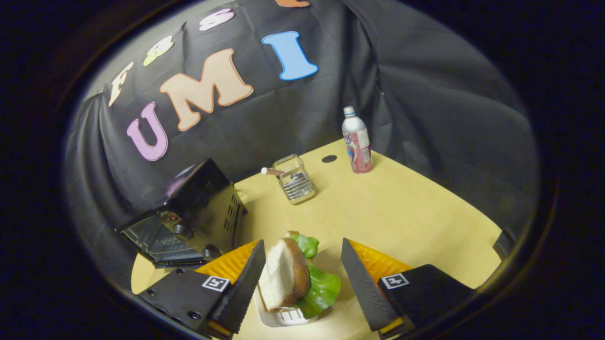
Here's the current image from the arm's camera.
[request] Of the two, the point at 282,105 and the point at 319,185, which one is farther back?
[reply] the point at 282,105
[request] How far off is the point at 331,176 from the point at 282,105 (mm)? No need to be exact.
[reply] approximately 434 millimeters
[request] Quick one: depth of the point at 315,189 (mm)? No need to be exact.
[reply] approximately 444 millimeters
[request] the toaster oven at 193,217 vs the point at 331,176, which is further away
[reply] the point at 331,176
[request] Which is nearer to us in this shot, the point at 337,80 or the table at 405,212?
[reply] the table at 405,212
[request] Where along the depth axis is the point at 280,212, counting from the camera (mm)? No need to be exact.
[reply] approximately 400 millimeters
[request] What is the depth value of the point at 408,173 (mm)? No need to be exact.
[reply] approximately 368 millimeters
